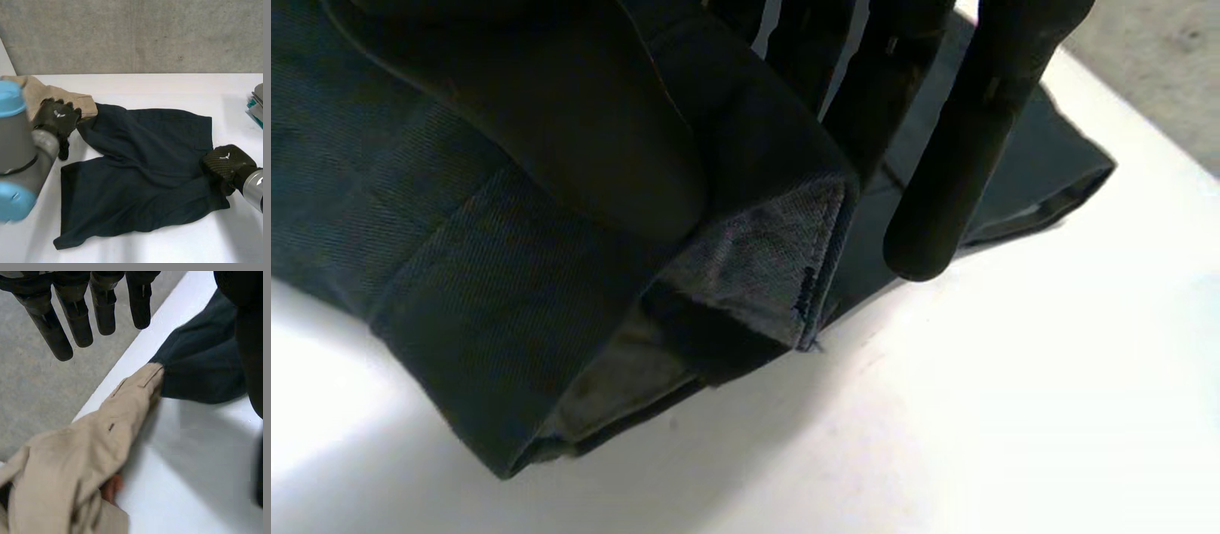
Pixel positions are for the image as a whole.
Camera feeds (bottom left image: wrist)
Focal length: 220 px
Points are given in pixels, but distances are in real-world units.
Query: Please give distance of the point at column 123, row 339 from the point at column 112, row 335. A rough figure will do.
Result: Approximately 3 cm.
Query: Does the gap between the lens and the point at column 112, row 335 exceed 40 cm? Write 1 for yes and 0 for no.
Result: 1
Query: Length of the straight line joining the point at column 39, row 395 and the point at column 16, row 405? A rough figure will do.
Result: 7 cm or so.
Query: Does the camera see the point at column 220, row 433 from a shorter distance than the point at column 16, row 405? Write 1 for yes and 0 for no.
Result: 1
